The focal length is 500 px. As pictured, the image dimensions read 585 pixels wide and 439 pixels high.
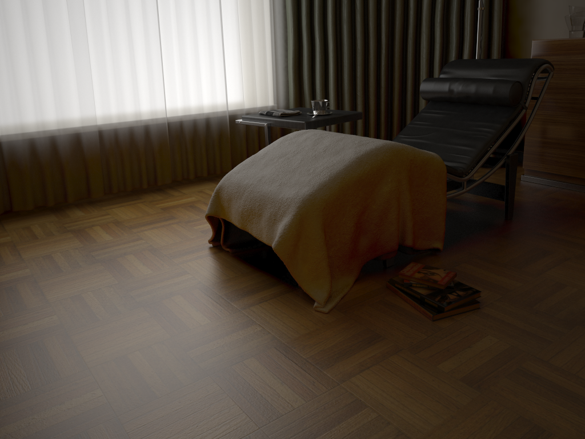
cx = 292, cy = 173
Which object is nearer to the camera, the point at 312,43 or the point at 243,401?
the point at 243,401

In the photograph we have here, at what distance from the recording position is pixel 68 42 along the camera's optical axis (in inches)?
116

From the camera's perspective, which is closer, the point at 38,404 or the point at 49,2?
the point at 38,404

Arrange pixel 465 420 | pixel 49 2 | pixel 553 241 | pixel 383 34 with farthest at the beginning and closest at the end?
pixel 383 34, pixel 49 2, pixel 553 241, pixel 465 420

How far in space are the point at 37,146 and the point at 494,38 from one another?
304 centimetres

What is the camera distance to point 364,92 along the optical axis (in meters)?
3.74

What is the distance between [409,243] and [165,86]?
2034 mm

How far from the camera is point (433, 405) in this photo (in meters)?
1.27

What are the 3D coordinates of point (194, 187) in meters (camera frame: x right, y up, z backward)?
(-0.67, -0.09, -3.43)

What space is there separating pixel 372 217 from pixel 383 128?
6.36ft

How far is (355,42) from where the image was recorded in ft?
12.2

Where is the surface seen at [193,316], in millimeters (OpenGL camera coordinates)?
(-341, -494, -1746)

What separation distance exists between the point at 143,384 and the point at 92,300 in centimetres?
61

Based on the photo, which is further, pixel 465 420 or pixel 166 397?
pixel 166 397

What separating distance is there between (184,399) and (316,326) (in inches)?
19.7

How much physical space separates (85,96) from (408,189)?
202 cm

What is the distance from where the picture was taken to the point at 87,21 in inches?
118

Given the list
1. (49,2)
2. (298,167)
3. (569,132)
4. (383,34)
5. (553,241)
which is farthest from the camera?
(383,34)

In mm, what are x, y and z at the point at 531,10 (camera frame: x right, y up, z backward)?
(1663, 1143, -3517)

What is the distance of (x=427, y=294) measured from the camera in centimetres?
176

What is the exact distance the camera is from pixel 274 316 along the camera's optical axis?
173 centimetres

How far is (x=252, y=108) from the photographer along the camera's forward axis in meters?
3.73

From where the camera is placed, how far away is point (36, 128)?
114 inches
